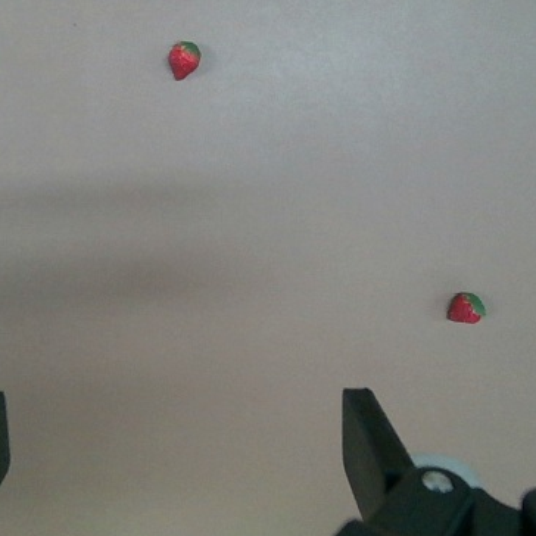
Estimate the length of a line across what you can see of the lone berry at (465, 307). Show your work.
Actual size ≈ 3.7 cm
Edges: (449, 305), (485, 311)
Size in the image = √((485 - 449)² + (311 - 305)²) = 36 px
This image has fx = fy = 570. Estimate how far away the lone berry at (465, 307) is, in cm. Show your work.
Depth = focal length · actual size / size in the image = 570 · 3.7 / 36 = 58.6 cm
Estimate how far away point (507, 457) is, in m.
0.659
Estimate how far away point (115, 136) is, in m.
0.613
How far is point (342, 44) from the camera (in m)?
0.595
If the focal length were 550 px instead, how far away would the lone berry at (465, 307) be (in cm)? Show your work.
Depth = focal length · actual size / size in the image = 550 · 3.7 / 36 = 56.5 cm
